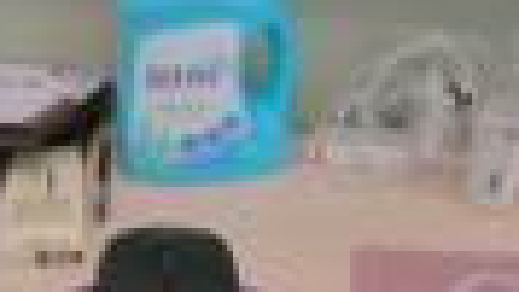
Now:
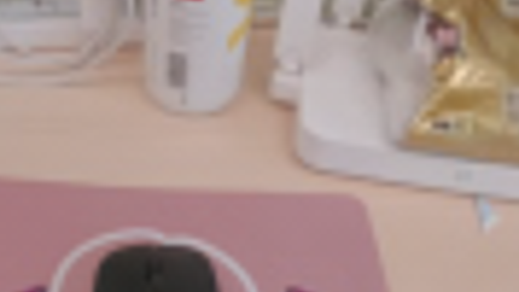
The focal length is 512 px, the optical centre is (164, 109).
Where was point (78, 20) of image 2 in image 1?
[416, 148]
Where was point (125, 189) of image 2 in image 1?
[472, 254]
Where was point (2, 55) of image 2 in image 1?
[357, 169]
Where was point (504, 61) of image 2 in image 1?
out of view
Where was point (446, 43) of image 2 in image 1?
out of view
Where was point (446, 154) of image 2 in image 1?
out of view
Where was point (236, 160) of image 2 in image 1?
out of view
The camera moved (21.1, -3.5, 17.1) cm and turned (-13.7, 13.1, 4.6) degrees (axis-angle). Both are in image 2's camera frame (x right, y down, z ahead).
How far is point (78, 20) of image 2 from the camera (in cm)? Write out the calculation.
Same point in image 1: (416, 148)
Lens distortion: too large to triangulate
Estimated depth ≈ 37.3 cm
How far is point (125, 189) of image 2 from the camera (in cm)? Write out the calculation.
Same point in image 1: (472, 254)
Lens distortion: too large to triangulate
Estimated depth ≈ 29.1 cm
